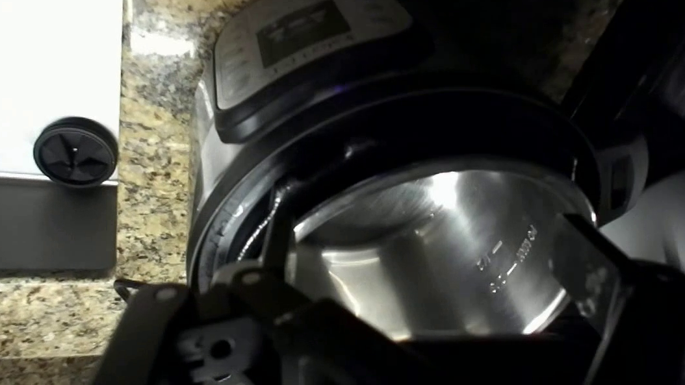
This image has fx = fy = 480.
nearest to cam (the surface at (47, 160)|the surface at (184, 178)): The surface at (184, 178).
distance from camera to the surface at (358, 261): 0.38 m.
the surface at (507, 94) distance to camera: 0.21 m.
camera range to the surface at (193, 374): 0.11 m.
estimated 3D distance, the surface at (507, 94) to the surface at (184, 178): 0.31 m.
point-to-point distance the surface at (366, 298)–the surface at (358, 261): 0.03 m.
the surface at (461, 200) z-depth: 0.36 m.
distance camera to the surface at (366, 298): 0.36 m.
